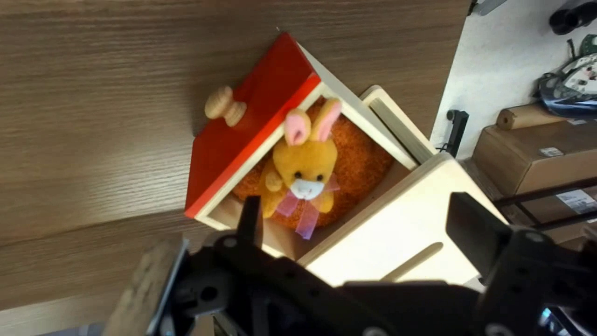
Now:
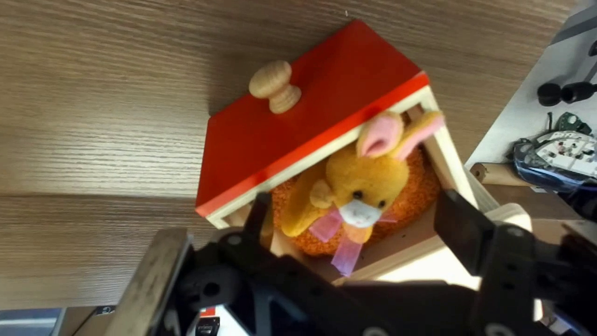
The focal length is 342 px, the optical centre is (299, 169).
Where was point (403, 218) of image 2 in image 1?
[365, 183]
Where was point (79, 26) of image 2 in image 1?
[77, 94]
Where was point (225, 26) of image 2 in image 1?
[184, 65]
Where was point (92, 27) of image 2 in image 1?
[86, 93]
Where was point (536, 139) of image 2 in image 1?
[561, 70]
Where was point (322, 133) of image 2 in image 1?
[257, 136]
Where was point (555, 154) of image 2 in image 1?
[585, 81]
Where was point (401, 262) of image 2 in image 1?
[362, 220]
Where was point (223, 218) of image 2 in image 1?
[208, 216]
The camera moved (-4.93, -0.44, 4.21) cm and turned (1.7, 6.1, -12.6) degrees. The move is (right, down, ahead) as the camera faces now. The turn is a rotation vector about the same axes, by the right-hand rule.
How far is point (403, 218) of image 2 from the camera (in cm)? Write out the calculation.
In image 1: (365, 183)
Lens distortion: small
With the camera's turn undone = (365, 183) rotated by (-1.7, -6.1, 12.6) degrees = (323, 203)
Disparity in x = 323 - 403 = -80 px
Pixels from centre = 323 - 299 = 24 px
Depth = (focal length · move right - pixels from centre · move ahead) / disparity = (342 · (-4.93) - 24 · 4.21) / (-80) = (-1686.06 - 101.04) / (-80) = -1787.1 / (-80) = 22.3 cm
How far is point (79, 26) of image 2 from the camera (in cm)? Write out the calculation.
In image 1: (77, 94)
Lens distortion: small
With the camera's turn undone = (77, 94) rotated by (-1.7, -6.1, 12.6) degrees = (47, 45)
Disparity in x = 47 - 79 = -32 px
Pixels from centre = 47 - 299 = -252 px
Depth = (focal length · move right - pixels from centre · move ahead) / disparity = (342 · (-4.93) - (-252) · 4.21) / (-32) = (-1686.06 - (-1060.92)) / (-32) = -625.14 / (-32) = 19.5 cm
